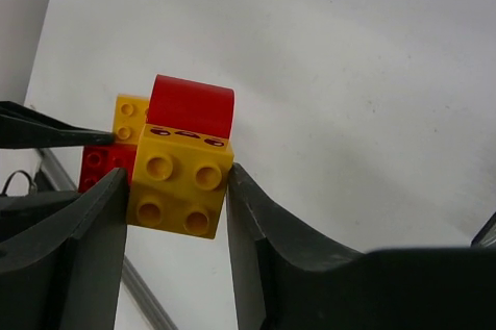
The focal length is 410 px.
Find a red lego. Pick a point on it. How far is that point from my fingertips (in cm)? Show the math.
Where the fingertips would meet: pixel (178, 173), depth: about 14.9 cm
Red lego: pixel (182, 104), depth: about 16.0 cm
Ahead = object depth - fingertip depth = 16.0 - 14.9 = 1.1 cm
Right of the fingertips: about 0.1 cm
Down from the fingertips: about -2.5 cm
Straight-line distance = sqrt(ahead^2 + right^2 + down^2) = sqrt(1.1^2 + 0.1^2 + (-2.5)^2) = 2.7 cm
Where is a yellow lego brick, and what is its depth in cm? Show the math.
Location: (182, 167)
Opposite edges: (170, 231), (189, 132)
Span in pixels = sqrt((189 - 170)^2 + (231 - 132)^2) = 101 px
Actual span: about 3.5 cm
Depth = focal length * actual span / span in pixels = 410 * 3.5 / 101 = 14.2 cm
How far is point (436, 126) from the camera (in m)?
0.281
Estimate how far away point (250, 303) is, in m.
0.079
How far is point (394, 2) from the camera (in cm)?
30.4
